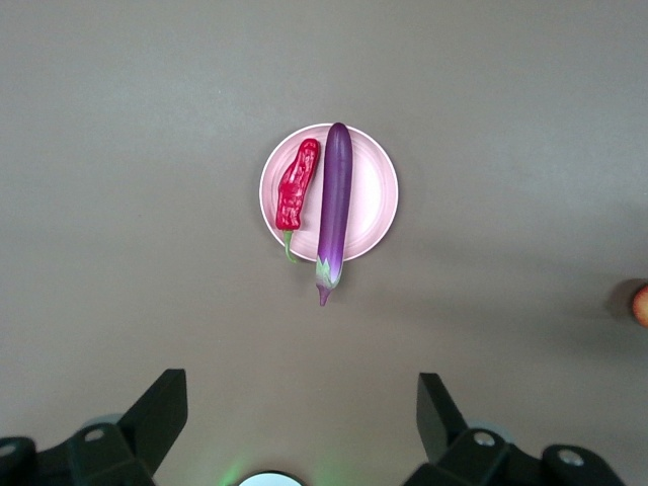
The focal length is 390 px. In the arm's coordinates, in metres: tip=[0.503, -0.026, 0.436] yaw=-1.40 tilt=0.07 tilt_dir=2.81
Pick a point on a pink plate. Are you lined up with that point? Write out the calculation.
Pink plate: at (375, 186)
Going straight down, the gripper lands at: (329, 250)
Offset right in the picture ≈ 0.067 m
Offset up in the picture ≈ 0.086 m
Picture right, in the arm's axes = (cos(yaw), sin(yaw)) = (cos(-1.40), sin(-1.40)) = (0.170, -0.985)
Picture up, in the arm's axes = (-sin(yaw), cos(yaw)) = (0.985, 0.170)
Move = offset right × picture right + offset up × picture up = 0.067 × (0.170, -0.985) + 0.086 × (0.985, 0.170) = (0.096, -0.051) m
New position = tip + move = (0.503, -0.026) + (0.096, -0.051) = (0.599, -0.077) m
Distance to move = √(0.096² + (-0.051)²) = 0.109 m
Lined up (within 0.02 m)? 0.109 ≥ 0.02, so no
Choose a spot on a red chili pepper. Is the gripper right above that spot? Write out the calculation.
Red chili pepper: at (296, 179)
Going straight down, the gripper lands at: (329, 250)
Offset right in the picture ≈ -0.045 m
Offset up in the picture ≈ 0.098 m
Picture right, in the arm's axes = (cos(yaw), sin(yaw)) = (cos(-1.40), sin(-1.40)) = (0.170, -0.985)
Picture up, in the arm's axes = (-sin(yaw), cos(yaw)) = (0.985, 0.170)
Move = offset right × picture right + offset up × picture up = -0.045 × (0.170, -0.985) + 0.098 × (0.985, 0.170) = (0.089, 0.061) m
New position = tip + move = (0.503, -0.026) + (0.089, 0.061) = (0.592, 0.035) m
Distance to move = √(0.089² + 0.061²) = 0.108 m
Lined up (within 0.02 m)? 0.108 ≥ 0.02, so no
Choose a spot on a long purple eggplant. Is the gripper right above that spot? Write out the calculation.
Long purple eggplant: at (338, 152)
Going straight down, the gripper lands at: (329, 250)
Offset right in the picture ≈ 0.015 m
Offset up in the picture ≈ 0.132 m
Picture right, in the arm's axes = (cos(yaw), sin(yaw)) = (cos(-1.40), sin(-1.40)) = (0.170, -0.985)
Picture up, in the arm's axes = (-sin(yaw), cos(yaw)) = (0.985, 0.170)
Move = offset right × picture right + offset up × picture up = 0.015 × (0.170, -0.985) + 0.132 × (0.985, 0.170) = (0.133, 0.008) m
New position = tip + move = (0.503, -0.026) + (0.133, 0.008) = (0.636, -0.018) m
Distance to move = √(0.133² + 0.008²) = 0.133 m
Lined up (within 0.02 m)? 0.133 ≥ 0.02, so no
